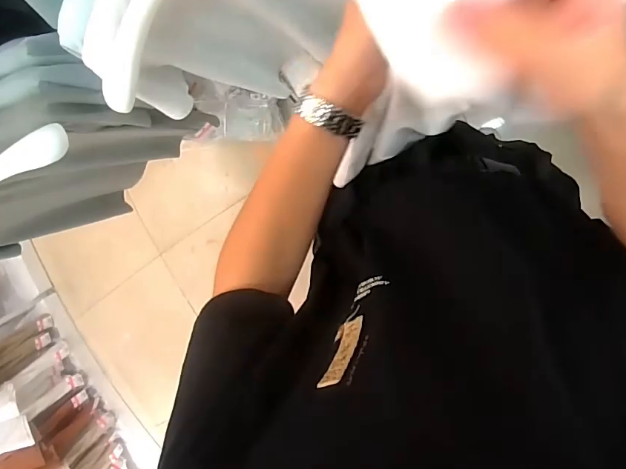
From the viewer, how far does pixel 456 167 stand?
39.6 cm

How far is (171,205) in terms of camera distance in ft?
5.376

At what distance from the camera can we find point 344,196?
1.713 ft

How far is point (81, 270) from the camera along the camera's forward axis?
1725 millimetres

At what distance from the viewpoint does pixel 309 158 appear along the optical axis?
0.378 metres

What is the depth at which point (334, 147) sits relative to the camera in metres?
0.386

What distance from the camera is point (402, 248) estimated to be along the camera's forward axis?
32.1 cm

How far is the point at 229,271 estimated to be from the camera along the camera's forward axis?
407 mm

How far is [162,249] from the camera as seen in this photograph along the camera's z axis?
1.650 m

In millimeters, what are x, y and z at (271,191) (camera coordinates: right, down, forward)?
(-35, -35, 388)
